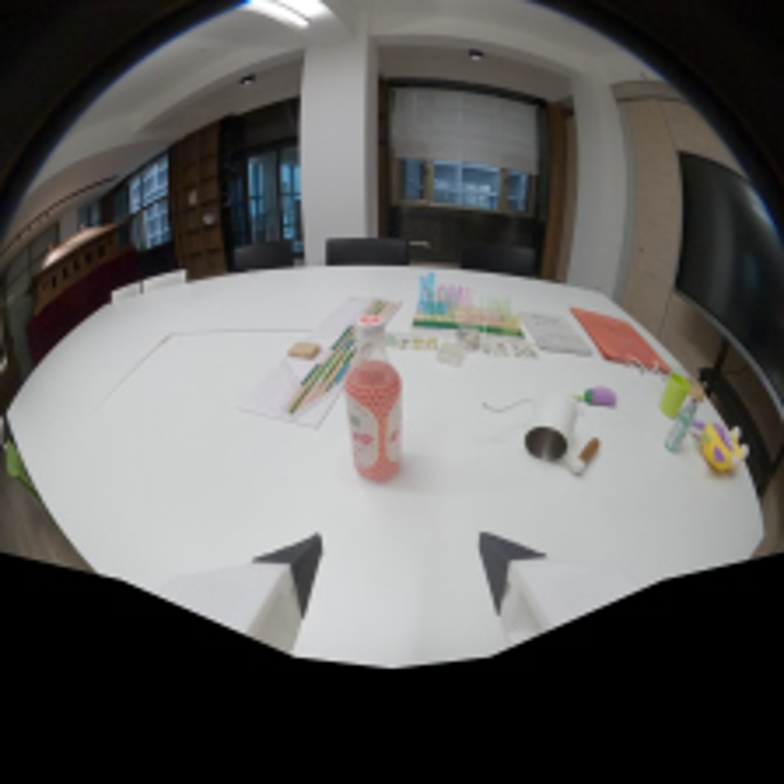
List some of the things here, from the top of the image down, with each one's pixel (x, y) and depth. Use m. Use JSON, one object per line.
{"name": "black chair", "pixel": [337, 250], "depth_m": 1.662}
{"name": "black chair", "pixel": [267, 253], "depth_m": 1.858}
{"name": "black chair", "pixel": [481, 257], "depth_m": 1.704}
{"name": "white paper sheet", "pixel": [554, 334], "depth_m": 0.770}
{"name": "orange folder", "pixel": [617, 341], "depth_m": 0.764}
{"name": "wooden block", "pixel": [306, 351], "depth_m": 0.663}
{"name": "pink drink bottle", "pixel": [372, 383], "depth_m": 0.318}
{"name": "white paper sheet", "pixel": [278, 390], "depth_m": 0.575}
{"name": "purple plastic object", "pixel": [600, 397], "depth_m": 0.523}
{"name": "brown handled tool", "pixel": [586, 456], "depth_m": 0.404}

